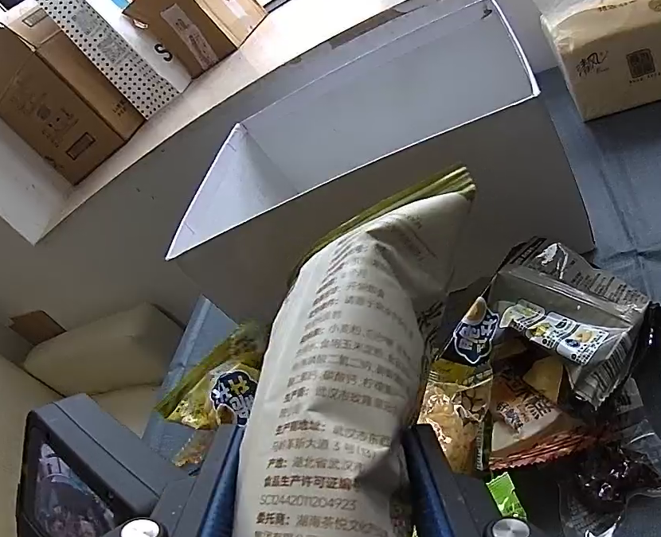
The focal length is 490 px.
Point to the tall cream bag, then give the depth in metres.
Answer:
(337, 440), 0.095 metres

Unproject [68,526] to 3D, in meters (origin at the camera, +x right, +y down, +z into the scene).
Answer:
(-0.104, 0.100, 0.154)

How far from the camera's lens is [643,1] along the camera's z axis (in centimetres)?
29.5

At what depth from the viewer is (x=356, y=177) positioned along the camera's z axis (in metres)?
0.281

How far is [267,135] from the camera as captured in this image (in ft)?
1.640

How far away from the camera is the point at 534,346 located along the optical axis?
22.3 centimetres

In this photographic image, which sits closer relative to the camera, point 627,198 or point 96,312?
point 627,198

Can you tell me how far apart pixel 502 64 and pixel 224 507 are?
1.388 feet

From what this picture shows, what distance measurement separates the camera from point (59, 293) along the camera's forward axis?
1.039m

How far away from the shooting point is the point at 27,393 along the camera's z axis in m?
1.181

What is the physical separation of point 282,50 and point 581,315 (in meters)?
0.529

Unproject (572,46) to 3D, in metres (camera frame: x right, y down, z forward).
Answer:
(0.190, -0.179, 0.324)

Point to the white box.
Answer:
[369,145]

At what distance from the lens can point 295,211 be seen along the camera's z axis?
1.002ft

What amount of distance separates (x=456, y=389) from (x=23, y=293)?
119.1 centimetres

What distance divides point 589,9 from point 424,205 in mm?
332

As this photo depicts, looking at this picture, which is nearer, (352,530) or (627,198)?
(352,530)

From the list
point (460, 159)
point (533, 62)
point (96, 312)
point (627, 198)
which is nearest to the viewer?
point (460, 159)

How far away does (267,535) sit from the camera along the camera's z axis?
0.081 meters
